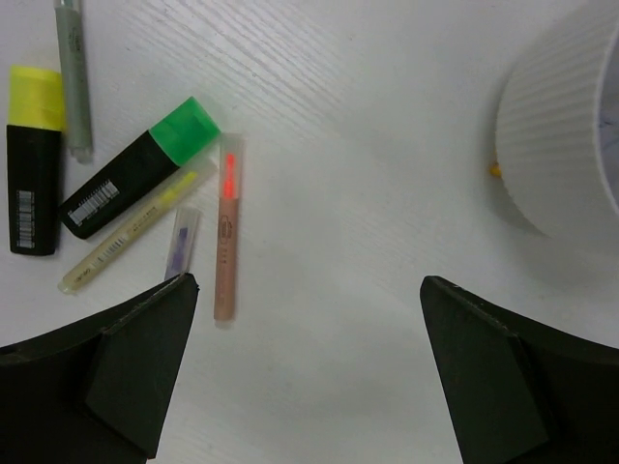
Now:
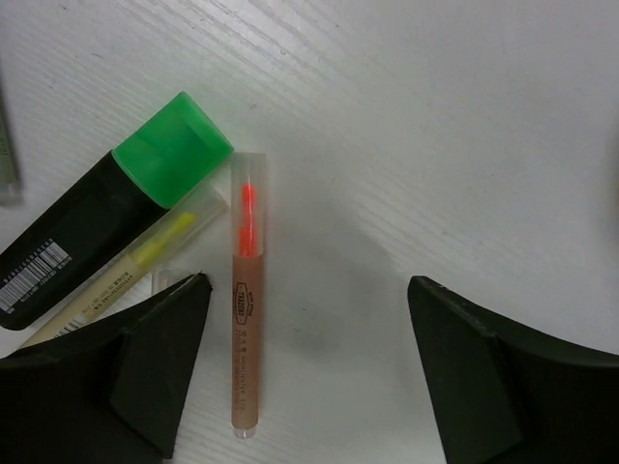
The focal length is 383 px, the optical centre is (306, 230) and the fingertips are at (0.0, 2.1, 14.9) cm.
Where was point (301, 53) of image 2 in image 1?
[264, 76]
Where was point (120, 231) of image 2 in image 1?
[151, 177]
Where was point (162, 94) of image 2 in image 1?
[179, 98]
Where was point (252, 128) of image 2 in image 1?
[234, 120]
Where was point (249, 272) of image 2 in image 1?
[229, 208]
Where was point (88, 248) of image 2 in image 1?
[130, 187]
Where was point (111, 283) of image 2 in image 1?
[145, 214]
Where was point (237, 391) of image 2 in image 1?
[218, 292]
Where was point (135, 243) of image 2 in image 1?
[161, 186]
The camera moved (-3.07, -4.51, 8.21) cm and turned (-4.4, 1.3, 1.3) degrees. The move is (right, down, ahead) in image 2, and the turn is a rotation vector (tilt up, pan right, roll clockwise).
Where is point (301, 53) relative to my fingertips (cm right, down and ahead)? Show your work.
Match in image 1: (264, 76)
Lens distortion: small
With the camera's turn undone = (264, 76) rotated by (4.4, -1.3, -1.3) degrees = (250, 41)
Shift in x = 250 − 301 = -51 px
Pixels from centre = 250 − 306 = -56 px
Depth = (focal length × move right − pixels from centre × move ahead) / shift = (383 × (-3.07) − (-56) × 8.21) / (-51) = (-1175.81 − (-459.76)) / (-51) = -716.05 / (-51) = 14.0 cm
Right of the camera = (x − centre x) × depth / focal length = (301 − 306) × 14.0 / 383 = -0.2 cm
Down from the camera = (y − centre y) × depth / focal length = (53 − 230) × 14.0 / 383 = -6.5 cm
From the fingertips = (right, down, depth) − fingertips = (-0.2, -6.5, 14.0) − (0.0, 2.1, 14.9) = (-0.2, -8.6, -0.9) cm
Would closing now pinch that exact spot? no
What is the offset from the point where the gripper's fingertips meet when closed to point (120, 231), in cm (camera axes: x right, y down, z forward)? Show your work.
Match in image 1: (151, 177)
Lens distortion: small
With the camera's turn undone = (151, 177) rotated by (4.4, -1.3, -1.3) degrees = (137, 150)
Shift in y = 150 − 231 = -81 px
Pixels from centre = 150 − 230 = -80 px
Depth = (focal length × move down − pixels from centre × move ahead) / shift = (383 × (-4.51) − (-80) × 8.21) / (-81) = (-1727.33 − (-656.8)) / (-81) = -1070.53 / (-81) = 13.2 cm
Right of the camera = (x − centre x) × depth / focal length = (120 − 306) × 13.2 / 383 = -6.4 cm
Down from the camera = (y − centre y) × depth / focal length = (231 − 230) × 13.2 / 383 = 0.0 cm
From the fingertips = (right, down, depth) − fingertips = (-6.4, 0.0, 13.2) − (0.0, 2.1, 14.9) = (-6.4, -2.1, -1.7) cm
Would closing now pinch that exact spot? no
